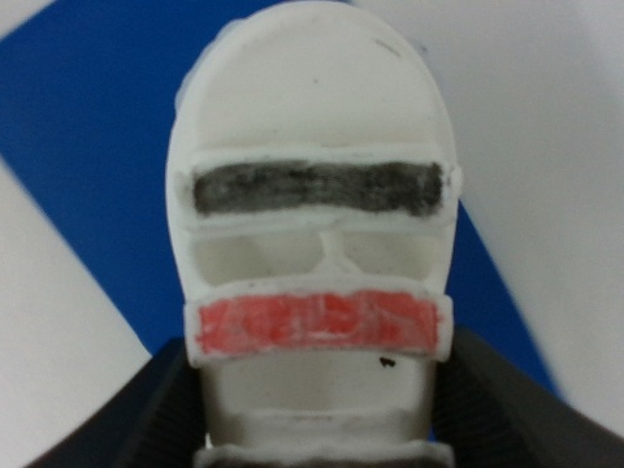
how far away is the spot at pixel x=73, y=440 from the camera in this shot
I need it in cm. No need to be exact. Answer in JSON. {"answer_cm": 8}
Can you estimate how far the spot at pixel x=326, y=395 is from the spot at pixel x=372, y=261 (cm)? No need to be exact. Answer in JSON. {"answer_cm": 2}
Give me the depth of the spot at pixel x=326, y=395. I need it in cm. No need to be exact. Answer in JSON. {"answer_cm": 9}
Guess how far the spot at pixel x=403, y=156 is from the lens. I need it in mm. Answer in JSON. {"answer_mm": 94}
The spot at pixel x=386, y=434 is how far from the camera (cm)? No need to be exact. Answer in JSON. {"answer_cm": 9}
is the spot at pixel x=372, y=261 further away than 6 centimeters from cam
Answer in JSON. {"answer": true}
